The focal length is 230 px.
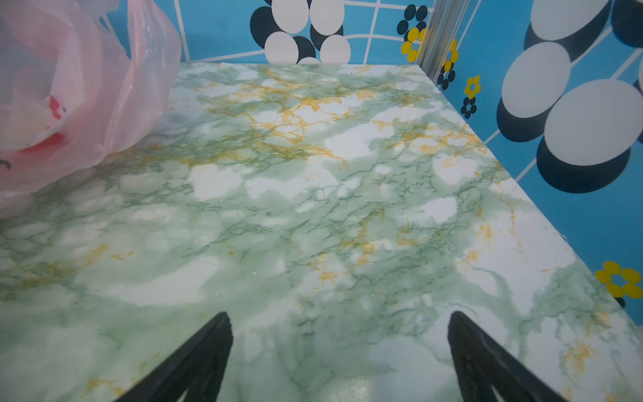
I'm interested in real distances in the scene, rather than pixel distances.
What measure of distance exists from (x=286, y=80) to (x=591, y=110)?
0.350 meters

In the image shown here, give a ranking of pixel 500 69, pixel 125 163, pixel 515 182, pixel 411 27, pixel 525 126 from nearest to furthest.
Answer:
pixel 125 163
pixel 515 182
pixel 525 126
pixel 500 69
pixel 411 27

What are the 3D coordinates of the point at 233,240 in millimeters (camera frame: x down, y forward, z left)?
(32, 171, 81)

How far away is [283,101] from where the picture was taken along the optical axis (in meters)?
0.286

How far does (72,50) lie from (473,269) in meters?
0.308

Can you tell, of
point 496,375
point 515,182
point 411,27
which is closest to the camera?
point 496,375

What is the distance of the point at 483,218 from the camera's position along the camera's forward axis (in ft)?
0.676

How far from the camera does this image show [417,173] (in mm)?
232

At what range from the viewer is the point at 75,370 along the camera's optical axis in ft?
0.394

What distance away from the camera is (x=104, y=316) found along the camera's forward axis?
0.135 metres

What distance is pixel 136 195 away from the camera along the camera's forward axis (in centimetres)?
18.5

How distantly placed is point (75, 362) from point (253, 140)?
0.189m

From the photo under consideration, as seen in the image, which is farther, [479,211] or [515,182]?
[515,182]

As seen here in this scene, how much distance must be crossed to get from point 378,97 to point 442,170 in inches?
5.58

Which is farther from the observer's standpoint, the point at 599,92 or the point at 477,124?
the point at 477,124

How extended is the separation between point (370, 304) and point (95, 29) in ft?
0.900

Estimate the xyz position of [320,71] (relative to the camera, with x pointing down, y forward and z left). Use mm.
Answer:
(-179, 347, 28)

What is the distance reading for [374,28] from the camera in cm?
37.5

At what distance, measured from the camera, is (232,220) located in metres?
0.181

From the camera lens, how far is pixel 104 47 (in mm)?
173

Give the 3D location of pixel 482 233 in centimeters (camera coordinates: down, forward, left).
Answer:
(3.1, 19.7, -12.5)

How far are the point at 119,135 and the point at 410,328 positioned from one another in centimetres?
25.5
